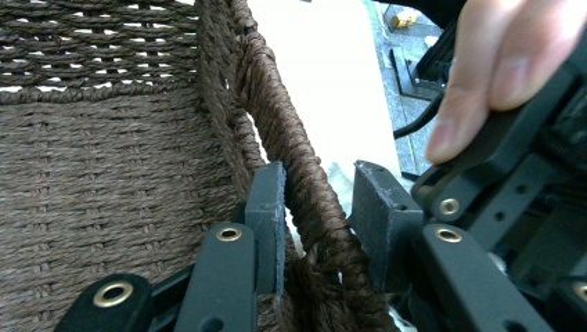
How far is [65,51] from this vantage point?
193 mm

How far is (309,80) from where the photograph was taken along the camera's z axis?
0.29m

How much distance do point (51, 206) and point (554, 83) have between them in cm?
24.4

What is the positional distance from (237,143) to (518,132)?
129mm

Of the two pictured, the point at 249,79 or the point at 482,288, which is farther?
the point at 249,79

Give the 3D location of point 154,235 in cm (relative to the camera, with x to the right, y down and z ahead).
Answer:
(-8.7, 4.3, 18.7)

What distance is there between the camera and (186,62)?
22.4 centimetres

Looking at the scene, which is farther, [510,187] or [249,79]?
[249,79]

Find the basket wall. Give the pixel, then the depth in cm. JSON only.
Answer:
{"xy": [104, 192], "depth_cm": 19.2}

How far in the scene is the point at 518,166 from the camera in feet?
0.29

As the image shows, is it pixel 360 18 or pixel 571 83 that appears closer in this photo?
pixel 571 83

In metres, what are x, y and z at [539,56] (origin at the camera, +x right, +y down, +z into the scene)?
(0.064, -0.029, 0.078)

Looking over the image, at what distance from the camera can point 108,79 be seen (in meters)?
0.22

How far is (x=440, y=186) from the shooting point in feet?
0.31

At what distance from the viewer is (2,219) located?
0.17 m

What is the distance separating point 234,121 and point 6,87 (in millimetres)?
167

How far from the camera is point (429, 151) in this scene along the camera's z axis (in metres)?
0.10

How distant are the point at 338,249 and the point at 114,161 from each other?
182mm
